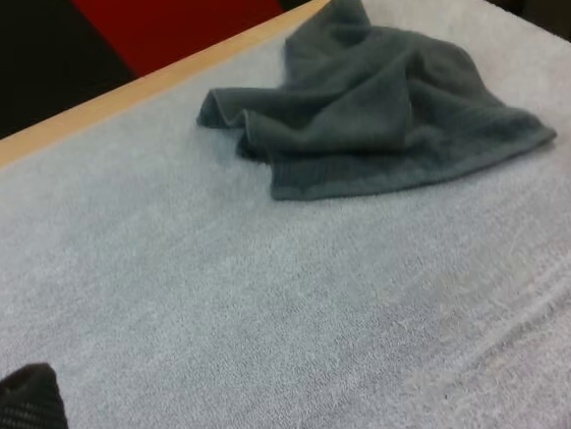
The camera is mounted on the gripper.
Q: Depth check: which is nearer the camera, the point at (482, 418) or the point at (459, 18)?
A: The point at (482, 418).
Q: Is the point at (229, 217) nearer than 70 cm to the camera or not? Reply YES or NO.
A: YES.
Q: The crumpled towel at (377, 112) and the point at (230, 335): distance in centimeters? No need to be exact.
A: About 27 cm.
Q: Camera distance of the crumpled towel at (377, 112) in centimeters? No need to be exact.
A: About 60 cm.
